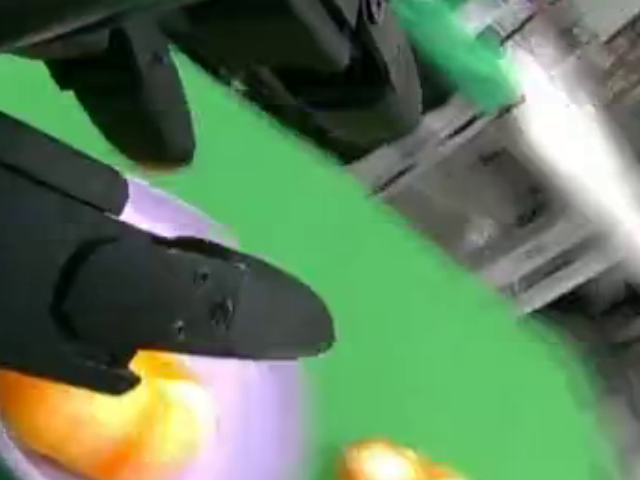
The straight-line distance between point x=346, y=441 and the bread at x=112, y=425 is 19 cm.
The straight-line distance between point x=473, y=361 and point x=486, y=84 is 54 cm.
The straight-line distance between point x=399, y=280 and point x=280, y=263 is 15 cm.
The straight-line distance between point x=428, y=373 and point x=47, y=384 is 34 cm.
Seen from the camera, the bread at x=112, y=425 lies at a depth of 29 cm.
